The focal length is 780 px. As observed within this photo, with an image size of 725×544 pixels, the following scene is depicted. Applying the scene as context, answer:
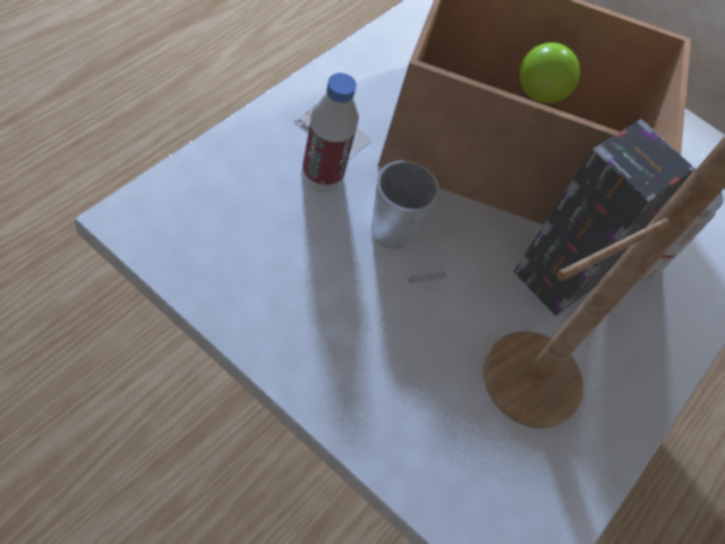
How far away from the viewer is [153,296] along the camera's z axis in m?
0.817

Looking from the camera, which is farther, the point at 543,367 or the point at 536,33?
the point at 536,33

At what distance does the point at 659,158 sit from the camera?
2.406 feet

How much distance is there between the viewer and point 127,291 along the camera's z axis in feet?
5.619

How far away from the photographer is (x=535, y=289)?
88.9 cm

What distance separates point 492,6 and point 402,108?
0.666 ft

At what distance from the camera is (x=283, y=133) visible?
95.5 centimetres

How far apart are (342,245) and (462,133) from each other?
0.603ft

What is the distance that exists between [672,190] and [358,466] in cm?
39.9

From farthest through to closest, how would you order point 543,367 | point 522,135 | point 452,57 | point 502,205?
point 452,57, point 502,205, point 522,135, point 543,367

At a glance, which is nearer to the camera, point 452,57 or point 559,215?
point 559,215

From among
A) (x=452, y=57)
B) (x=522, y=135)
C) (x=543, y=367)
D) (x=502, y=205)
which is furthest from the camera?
(x=452, y=57)

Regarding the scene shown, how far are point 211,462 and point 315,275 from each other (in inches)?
32.55

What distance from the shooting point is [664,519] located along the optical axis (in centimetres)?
165.8

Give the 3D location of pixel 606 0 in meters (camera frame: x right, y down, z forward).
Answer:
(0.388, -0.431, 1.237)

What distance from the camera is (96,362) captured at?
1.616m

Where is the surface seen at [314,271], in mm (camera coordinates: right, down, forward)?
(-53, -1, 858)

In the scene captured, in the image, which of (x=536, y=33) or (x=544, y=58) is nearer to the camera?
(x=544, y=58)

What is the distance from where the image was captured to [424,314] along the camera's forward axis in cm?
85.4

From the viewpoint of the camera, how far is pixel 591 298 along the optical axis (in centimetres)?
68.3

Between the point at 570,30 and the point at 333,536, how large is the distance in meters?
1.036

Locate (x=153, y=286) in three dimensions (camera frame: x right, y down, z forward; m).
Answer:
(-0.218, 0.015, 0.813)

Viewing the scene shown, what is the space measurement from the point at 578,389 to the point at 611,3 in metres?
0.706
